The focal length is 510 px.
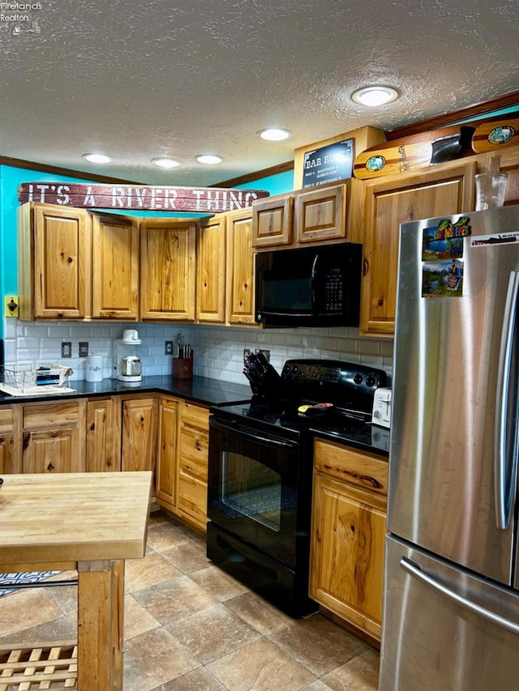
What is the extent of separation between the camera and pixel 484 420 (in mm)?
1549

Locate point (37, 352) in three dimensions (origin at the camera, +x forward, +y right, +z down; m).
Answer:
(3.60, -1.57, 0.05)

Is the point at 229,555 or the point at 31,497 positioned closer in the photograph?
the point at 31,497

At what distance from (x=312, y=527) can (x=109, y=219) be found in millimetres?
2431

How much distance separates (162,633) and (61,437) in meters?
1.40

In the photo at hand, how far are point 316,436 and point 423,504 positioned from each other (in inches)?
27.5

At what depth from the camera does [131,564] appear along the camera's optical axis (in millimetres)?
2963

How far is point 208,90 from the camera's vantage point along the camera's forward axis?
223 cm

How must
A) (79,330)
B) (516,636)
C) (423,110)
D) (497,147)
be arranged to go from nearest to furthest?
1. (516,636)
2. (497,147)
3. (423,110)
4. (79,330)

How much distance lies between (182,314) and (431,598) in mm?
2508

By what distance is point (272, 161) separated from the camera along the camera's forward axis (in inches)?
131

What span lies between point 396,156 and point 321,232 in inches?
19.6

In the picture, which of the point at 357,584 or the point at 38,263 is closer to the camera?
the point at 357,584

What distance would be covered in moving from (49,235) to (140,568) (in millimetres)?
2141

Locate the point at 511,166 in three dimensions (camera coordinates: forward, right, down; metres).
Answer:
(1.90, 0.94, -0.67)

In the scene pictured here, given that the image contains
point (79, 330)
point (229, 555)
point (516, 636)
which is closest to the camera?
point (516, 636)

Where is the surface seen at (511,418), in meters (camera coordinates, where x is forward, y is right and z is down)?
(1.49, 0.73, 0.21)

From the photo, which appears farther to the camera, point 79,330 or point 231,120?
point 79,330

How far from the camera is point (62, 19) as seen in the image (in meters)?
1.68

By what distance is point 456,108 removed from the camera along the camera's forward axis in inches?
93.5

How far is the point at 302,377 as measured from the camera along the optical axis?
3.05 metres

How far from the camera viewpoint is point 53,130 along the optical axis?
2812mm

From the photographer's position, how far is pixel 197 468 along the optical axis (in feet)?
10.5
